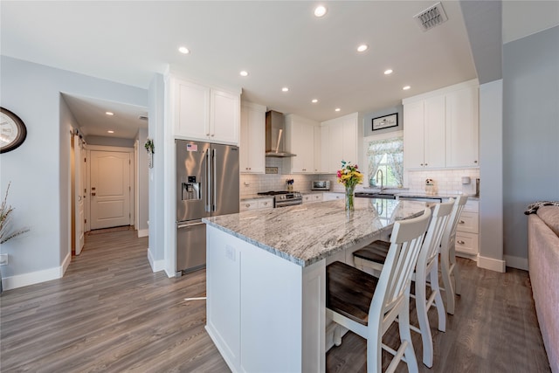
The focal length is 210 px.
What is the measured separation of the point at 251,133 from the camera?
4082mm

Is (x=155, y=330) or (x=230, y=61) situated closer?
(x=155, y=330)

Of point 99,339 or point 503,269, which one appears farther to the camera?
point 503,269

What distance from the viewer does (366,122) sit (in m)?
4.81

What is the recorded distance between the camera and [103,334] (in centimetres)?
170

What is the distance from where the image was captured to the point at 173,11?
1.81 meters

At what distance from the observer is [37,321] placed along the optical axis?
72.7 inches

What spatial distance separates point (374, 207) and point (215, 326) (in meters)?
1.78

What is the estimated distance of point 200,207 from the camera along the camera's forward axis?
292 centimetres

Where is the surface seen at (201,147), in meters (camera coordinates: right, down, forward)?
(-1.07, -0.54, 2.93)

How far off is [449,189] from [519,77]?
68.9 inches

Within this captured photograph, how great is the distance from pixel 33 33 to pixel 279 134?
3.47 metres

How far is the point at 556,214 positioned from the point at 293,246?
94.3 inches

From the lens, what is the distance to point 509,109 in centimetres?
284

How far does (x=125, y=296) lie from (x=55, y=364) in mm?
820

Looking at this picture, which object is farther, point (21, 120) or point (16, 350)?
point (21, 120)

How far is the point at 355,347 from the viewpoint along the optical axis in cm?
155

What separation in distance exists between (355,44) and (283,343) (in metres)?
2.71

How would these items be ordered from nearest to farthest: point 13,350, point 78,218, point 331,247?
point 331,247, point 13,350, point 78,218

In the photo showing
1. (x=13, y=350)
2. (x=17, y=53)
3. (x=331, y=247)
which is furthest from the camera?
(x=17, y=53)

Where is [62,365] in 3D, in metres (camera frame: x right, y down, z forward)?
(-1.44, 1.19, 1.42)

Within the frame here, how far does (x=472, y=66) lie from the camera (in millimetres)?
2789

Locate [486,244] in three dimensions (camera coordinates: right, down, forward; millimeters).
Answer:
(2722, 760, 2822)
